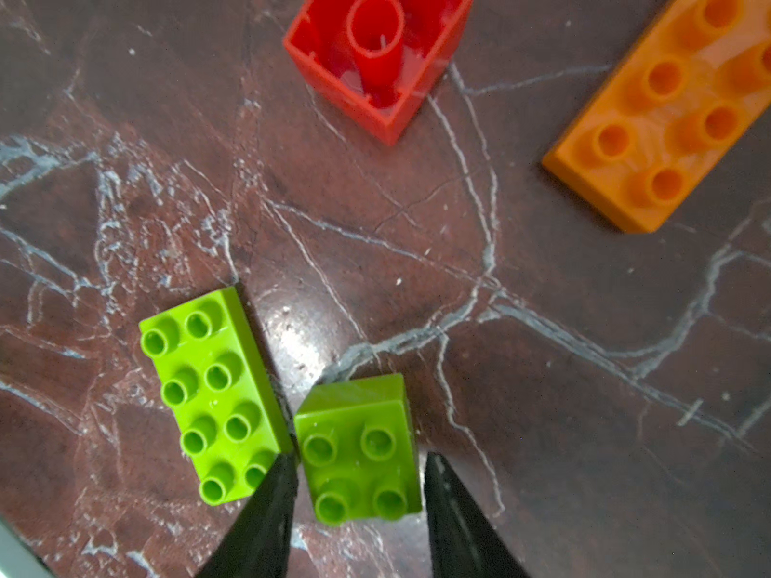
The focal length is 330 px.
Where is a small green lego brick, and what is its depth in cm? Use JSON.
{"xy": [197, 340], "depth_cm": 10.0}
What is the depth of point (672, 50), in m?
0.078
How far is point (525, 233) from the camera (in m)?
0.096
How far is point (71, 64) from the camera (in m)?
0.109
